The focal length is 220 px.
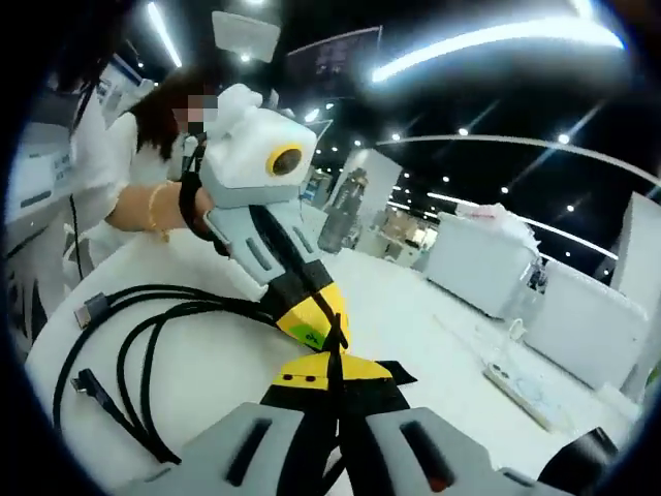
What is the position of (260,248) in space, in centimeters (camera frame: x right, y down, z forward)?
(-5.4, 0.0, 13.9)

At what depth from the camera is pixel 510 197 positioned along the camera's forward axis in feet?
11.851

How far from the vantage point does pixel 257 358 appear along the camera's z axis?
0.131 metres

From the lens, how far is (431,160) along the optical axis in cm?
441.8

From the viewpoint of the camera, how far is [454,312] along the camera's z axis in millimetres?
483

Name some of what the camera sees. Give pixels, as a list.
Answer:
- angled Type-C plug (84,383)
- black data cable (153,344)

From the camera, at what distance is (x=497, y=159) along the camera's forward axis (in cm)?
290.2

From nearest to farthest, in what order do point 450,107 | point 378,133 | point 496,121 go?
1. point 496,121
2. point 450,107
3. point 378,133

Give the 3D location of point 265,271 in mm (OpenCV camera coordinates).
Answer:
(-48, 15, 133)

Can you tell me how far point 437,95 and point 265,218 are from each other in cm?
337.7

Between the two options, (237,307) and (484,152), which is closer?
(237,307)

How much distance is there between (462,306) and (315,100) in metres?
0.994

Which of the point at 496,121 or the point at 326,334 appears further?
the point at 496,121

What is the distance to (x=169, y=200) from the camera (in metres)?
0.176

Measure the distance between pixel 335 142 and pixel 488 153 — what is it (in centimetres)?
372.0

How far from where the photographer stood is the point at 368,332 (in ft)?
0.778

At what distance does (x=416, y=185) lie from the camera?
524.4 centimetres

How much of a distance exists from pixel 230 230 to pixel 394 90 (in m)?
3.667
